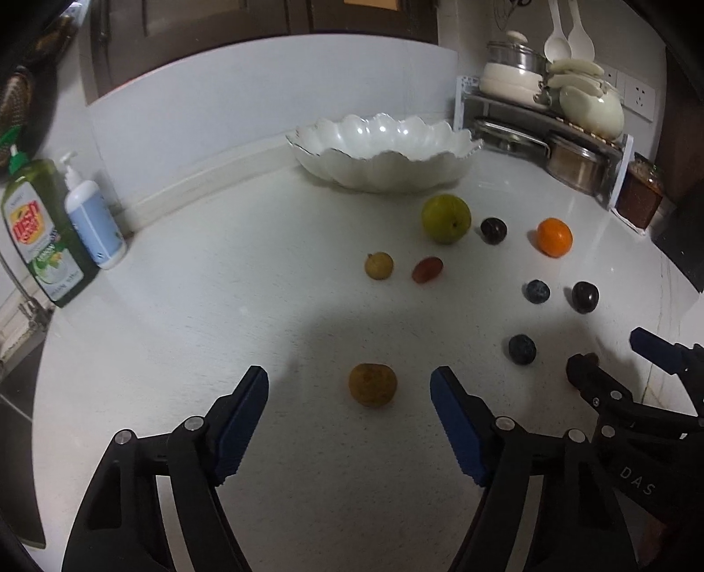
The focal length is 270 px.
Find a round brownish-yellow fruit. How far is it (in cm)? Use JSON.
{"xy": [372, 382], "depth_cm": 14.3}
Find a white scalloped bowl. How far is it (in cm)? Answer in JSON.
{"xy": [431, 157], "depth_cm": 25.0}
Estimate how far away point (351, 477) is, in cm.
12.2
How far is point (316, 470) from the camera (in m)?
0.125
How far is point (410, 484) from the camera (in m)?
0.116
